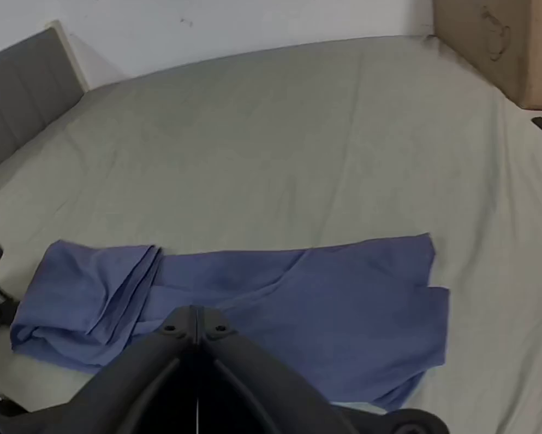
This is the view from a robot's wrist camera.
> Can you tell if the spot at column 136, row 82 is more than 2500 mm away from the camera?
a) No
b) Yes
a
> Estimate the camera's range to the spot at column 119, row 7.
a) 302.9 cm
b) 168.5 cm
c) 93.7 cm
c
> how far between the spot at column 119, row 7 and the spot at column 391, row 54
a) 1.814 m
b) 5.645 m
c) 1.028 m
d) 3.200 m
c
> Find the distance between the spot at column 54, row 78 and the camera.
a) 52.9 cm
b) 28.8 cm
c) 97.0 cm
c
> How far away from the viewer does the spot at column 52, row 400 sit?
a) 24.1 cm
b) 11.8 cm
a
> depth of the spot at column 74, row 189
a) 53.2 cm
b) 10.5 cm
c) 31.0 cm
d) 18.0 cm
a
